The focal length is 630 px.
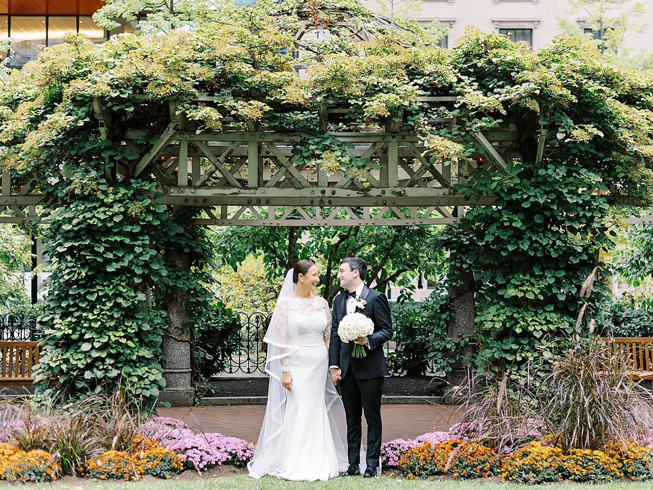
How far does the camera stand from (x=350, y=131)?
8300mm

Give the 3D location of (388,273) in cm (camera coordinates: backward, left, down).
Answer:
(-1509, -149, 68)

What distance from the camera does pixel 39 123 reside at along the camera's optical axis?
738 cm

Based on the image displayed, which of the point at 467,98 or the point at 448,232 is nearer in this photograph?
the point at 467,98

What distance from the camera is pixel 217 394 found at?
35.8 feet

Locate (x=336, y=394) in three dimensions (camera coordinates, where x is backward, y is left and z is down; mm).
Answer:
(-6511, -102, 1550)

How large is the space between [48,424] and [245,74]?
422 cm

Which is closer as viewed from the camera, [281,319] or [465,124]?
[281,319]

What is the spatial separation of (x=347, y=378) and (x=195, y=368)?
5.15 metres

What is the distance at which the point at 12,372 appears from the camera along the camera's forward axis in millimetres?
9956

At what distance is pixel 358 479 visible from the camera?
5.91 metres

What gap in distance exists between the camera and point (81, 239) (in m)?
7.40

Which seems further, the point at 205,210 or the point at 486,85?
the point at 205,210

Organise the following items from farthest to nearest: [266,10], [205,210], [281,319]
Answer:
1. [205,210]
2. [266,10]
3. [281,319]

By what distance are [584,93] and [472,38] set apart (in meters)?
1.43

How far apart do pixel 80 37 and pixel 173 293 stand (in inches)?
165

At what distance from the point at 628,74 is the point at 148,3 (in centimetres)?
1436

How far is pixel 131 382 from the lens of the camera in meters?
7.39

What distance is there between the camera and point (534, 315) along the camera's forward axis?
7581 mm

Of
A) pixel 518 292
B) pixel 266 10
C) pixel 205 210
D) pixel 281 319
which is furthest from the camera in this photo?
pixel 205 210

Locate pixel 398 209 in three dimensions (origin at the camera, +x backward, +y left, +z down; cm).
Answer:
(-1239, -143, -69)

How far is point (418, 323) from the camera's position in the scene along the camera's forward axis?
43.2 feet

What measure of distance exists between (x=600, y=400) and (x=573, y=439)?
0.48 metres
